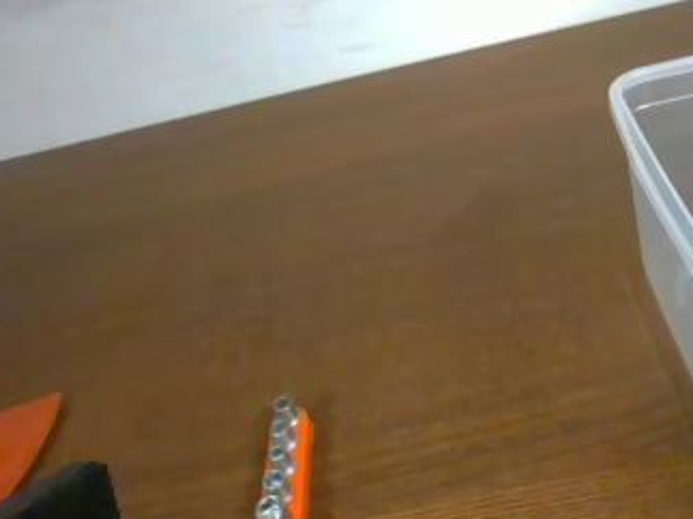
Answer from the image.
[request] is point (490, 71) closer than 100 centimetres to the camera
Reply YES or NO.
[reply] YES
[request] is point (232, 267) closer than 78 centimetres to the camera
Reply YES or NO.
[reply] YES
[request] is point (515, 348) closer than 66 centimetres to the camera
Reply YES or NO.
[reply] YES
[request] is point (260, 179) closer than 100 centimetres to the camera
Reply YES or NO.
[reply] YES
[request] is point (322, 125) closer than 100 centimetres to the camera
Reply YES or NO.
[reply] YES
